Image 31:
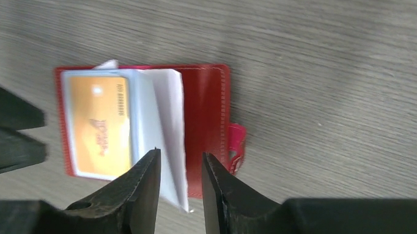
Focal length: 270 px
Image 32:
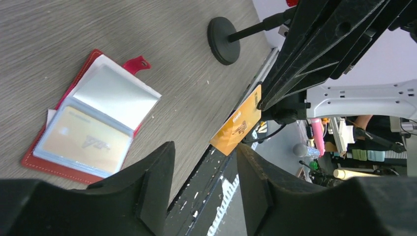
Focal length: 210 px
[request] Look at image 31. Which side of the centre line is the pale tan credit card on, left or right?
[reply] left
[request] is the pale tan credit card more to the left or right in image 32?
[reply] left
